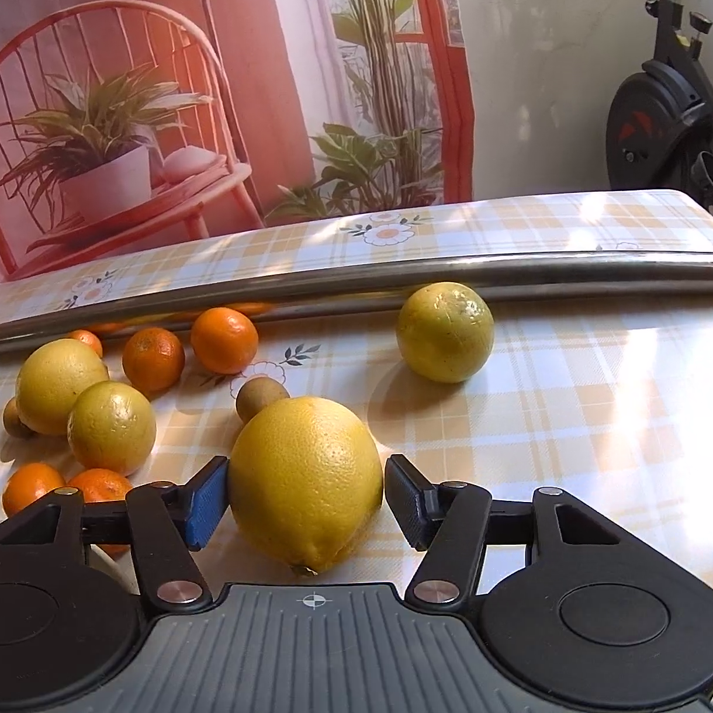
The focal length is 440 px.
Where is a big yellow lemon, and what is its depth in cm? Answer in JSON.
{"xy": [306, 472], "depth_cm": 11.7}
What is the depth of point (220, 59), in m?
0.52
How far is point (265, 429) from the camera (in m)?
0.13
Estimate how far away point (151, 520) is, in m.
0.08
